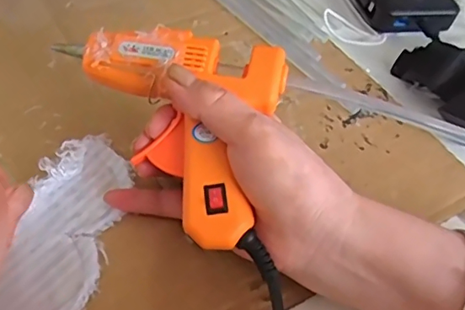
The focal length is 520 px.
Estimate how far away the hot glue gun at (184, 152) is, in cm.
28.7
